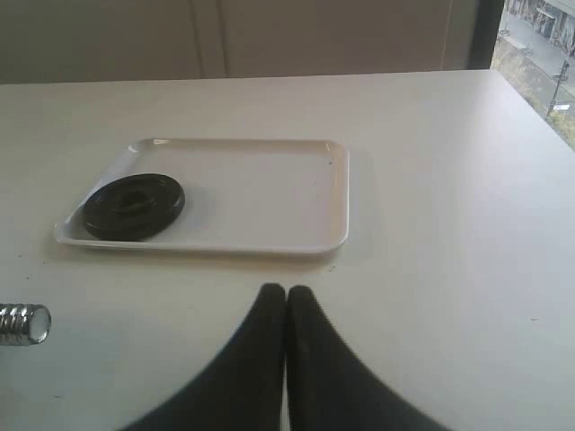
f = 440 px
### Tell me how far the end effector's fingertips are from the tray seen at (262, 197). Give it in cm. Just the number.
33.4

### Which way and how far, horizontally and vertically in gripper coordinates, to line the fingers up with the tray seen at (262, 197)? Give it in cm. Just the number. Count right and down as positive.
(-2.0, 8.6)

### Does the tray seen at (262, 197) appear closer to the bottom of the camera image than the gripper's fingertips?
no

